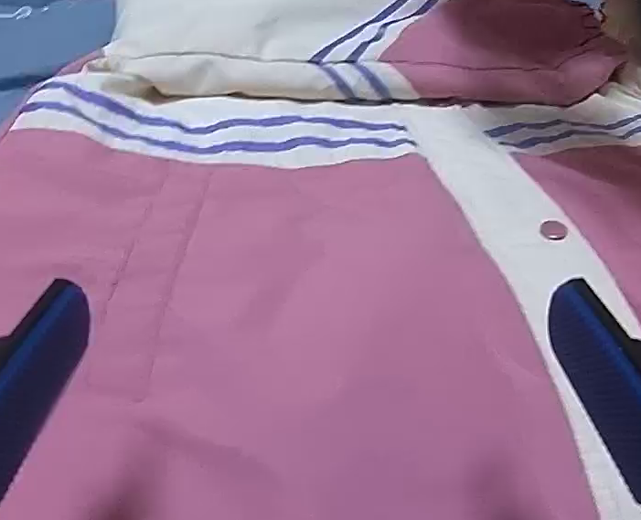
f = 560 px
<question>Depth to the spot at x=470, y=413, please. Report lengths in inches. Format: JSON</question>
<answer>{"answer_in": 7.7}</answer>
<question>Depth to the jacket seen at x=316, y=273, please. Report lengths in inches. Format: JSON</question>
<answer>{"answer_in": 9.3}</answer>
<question>Depth to the spot at x=304, y=386, please. Report lengths in inches. Format: JSON</question>
<answer>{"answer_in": 7.6}</answer>
<question>Depth to the spot at x=400, y=408, please. Report lengths in inches. Format: JSON</question>
<answer>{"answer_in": 7.6}</answer>
<question>Depth to the spot at x=228, y=247, please. Report lengths in inches. Format: JSON</question>
<answer>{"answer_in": 9.5}</answer>
<question>Depth to the spot at x=154, y=176, please. Report lengths in inches. Format: JSON</question>
<answer>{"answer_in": 10.9}</answer>
<question>Estimate the distance between the camera and the spot at x=244, y=350. Report lengths in inches. Format: JSON</question>
<answer>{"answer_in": 7.9}</answer>
<question>Now find how far the jacket seen at x=316, y=273 is from the spot at x=228, y=247. Report lengths in inches. Format: JSON</question>
<answer>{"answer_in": 1.6}</answer>
